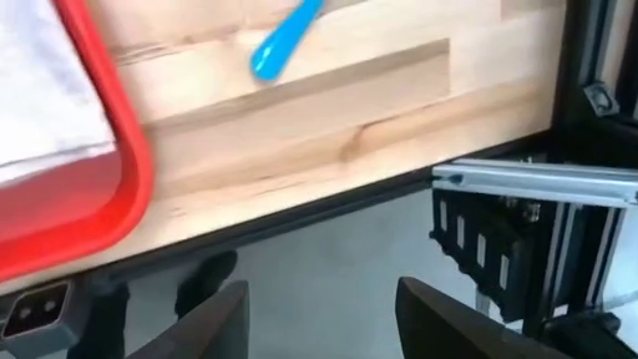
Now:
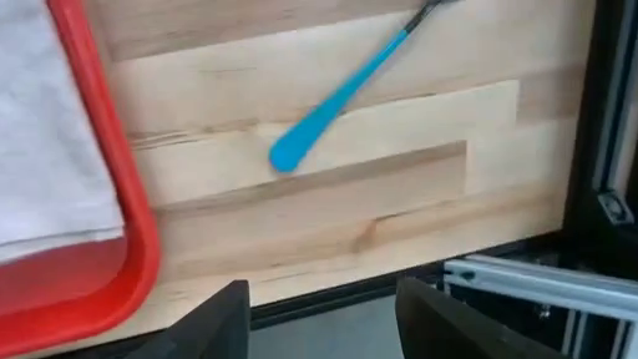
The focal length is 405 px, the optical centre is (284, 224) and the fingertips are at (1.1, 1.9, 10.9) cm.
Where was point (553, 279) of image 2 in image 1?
[541, 175]
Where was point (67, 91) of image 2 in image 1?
[44, 4]
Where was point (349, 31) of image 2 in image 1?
out of view
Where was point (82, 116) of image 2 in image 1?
[61, 31]
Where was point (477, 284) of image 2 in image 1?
[464, 187]
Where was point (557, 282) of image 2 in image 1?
[545, 177]
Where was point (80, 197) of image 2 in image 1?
[69, 115]
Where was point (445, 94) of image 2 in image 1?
out of view
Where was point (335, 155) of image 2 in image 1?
[316, 61]
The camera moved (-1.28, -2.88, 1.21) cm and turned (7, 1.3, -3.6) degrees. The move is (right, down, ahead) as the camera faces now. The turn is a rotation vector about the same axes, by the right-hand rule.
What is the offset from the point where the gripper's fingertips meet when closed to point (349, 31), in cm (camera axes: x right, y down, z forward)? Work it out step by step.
Same point in image 1: out of view, so can't triangulate
Depth by eye: about 24.2 cm
Right of the camera = (x - centre x) * depth / focal length = (349 - 284) * 24.2 / 405 = 3.9 cm
Down from the camera = (y - centre y) * depth / focal length = (31 - 224) * 24.2 / 405 = -11.5 cm
Offset = (right, down, depth) - fingertips = (3.9, -11.5, 24.2) - (1.1, 1.9, 10.9) = (2.8, -13.4, 13.3) cm
Is that point where the fingertips would close? no
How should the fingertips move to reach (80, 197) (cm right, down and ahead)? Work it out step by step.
Same point in image 1: (69, 115)
Lens distortion: small
Corrected for the turn = (69, 115) rotated by (-7, -1.3, 3.6) degrees = (69, 152)
Shift in y = 152 - 197 = -45 px
Pixels from centre = 152 - 224 = -72 px
Depth = (focal length * move down - pixels from centre * move ahead) / shift = (405 * (-2.88) - (-72) * 1.21) / (-45) = (-1166.4 - (-87.12)) / (-45) = -1079.28 / (-45) = 24.0 cm
Right of the camera = (x - centre x) * depth / focal length = (80 - 284) * 24.0 / 405 = -12.1 cm
Down from the camera = (y - centre y) * depth / focal length = (197 - 224) * 24.0 / 405 = -1.6 cm
Offset = (right, down, depth) - fingertips = (-12.1, -1.6, 24.0) - (1.1, 1.9, 10.9) = (-13.2, -3.5, 13.1) cm
Is that point where the fingertips would close? no
